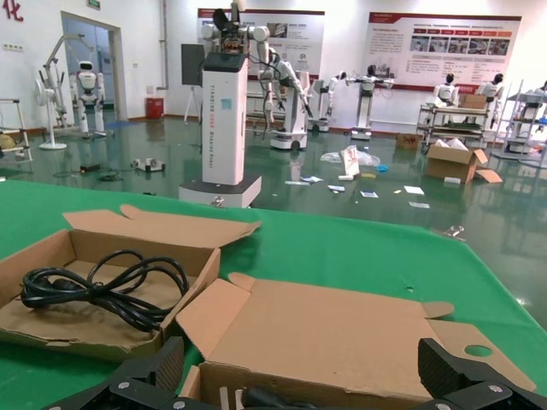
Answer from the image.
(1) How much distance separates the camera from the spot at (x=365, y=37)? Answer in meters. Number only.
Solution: 6.37
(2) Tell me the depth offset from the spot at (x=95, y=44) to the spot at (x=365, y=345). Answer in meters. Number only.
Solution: -5.57
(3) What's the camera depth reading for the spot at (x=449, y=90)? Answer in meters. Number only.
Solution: 5.70
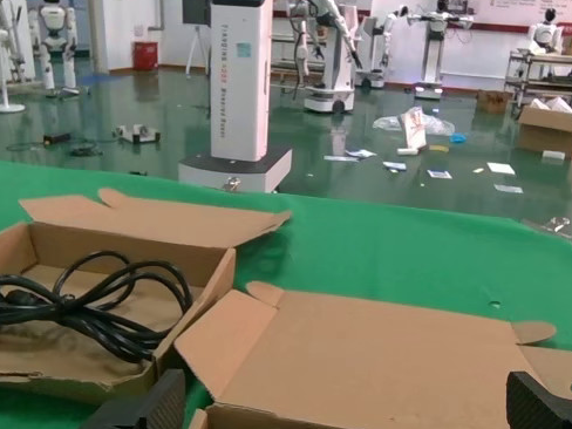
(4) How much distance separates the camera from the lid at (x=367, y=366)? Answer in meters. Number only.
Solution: 0.37
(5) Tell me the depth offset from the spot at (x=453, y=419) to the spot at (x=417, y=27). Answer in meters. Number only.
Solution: 6.07
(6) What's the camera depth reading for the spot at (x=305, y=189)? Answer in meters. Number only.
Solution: 3.13
